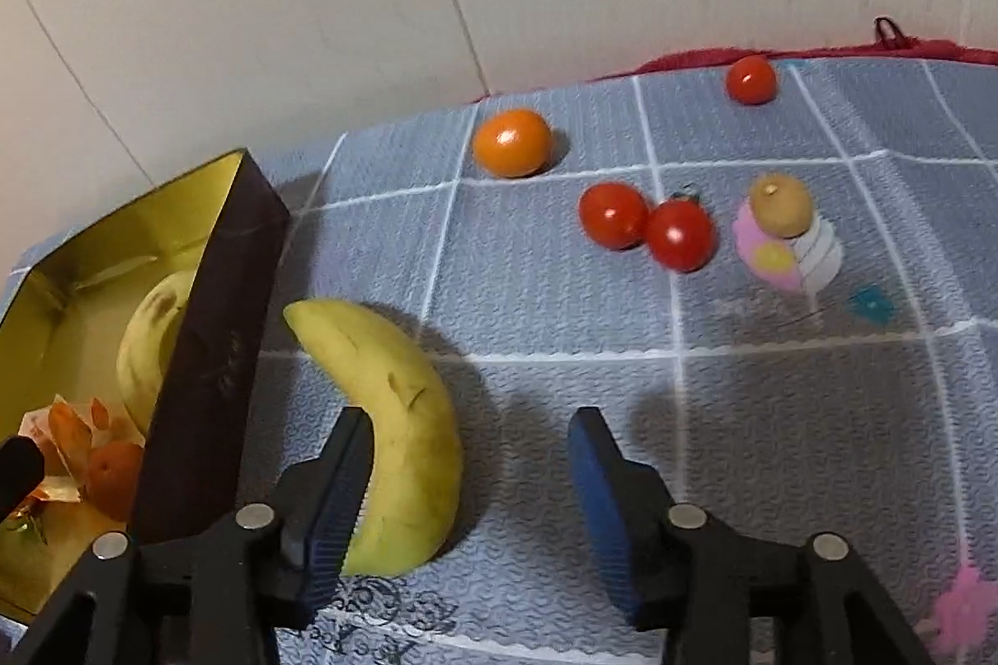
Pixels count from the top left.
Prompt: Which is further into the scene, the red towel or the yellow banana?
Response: the red towel

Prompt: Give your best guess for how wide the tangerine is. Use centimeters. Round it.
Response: 4 cm

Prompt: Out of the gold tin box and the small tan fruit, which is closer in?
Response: the small tan fruit

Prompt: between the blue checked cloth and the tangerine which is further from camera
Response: the tangerine

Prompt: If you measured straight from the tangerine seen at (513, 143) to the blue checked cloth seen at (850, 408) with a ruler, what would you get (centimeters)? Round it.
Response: 19 cm

